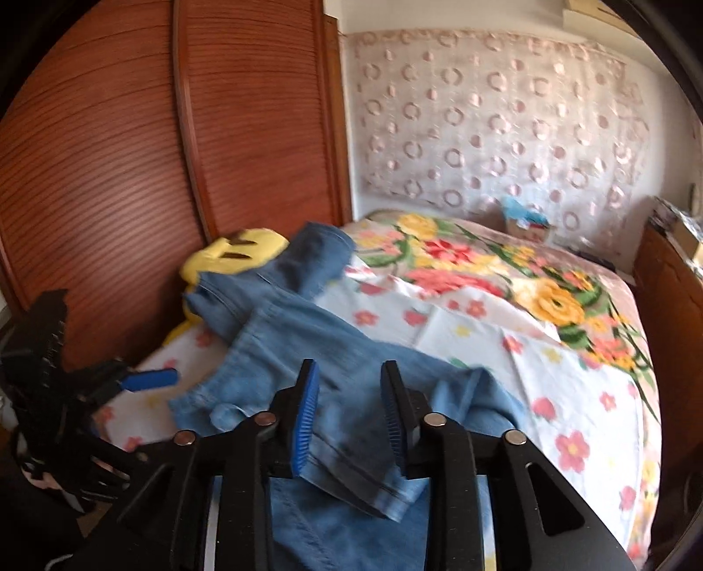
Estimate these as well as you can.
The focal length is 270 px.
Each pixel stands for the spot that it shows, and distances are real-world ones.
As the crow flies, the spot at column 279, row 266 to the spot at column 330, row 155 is 941 millimetres.
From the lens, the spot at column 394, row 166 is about 1970 millimetres away.
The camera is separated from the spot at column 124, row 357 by 644 millimetres.
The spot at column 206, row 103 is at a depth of 625 millimetres.
